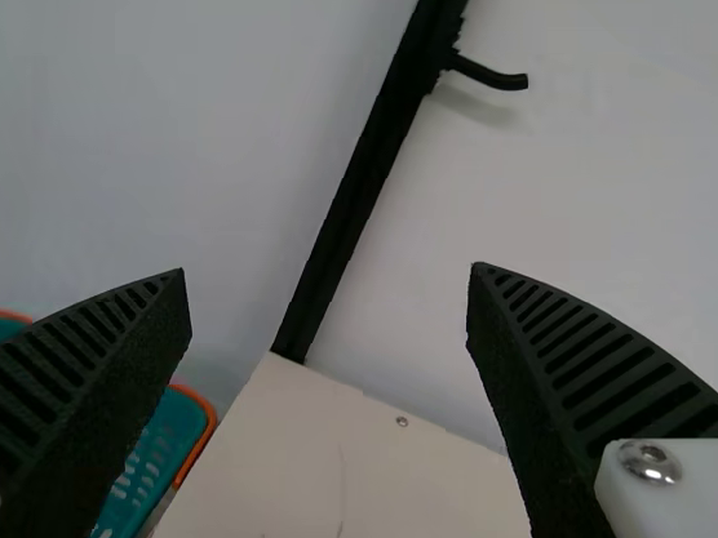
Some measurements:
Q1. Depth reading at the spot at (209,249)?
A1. 24.0 in.

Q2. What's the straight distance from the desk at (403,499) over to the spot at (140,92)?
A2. 19.8 in.

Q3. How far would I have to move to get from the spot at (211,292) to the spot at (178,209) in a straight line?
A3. 4.3 in.

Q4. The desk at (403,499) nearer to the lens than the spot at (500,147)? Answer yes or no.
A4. Yes.

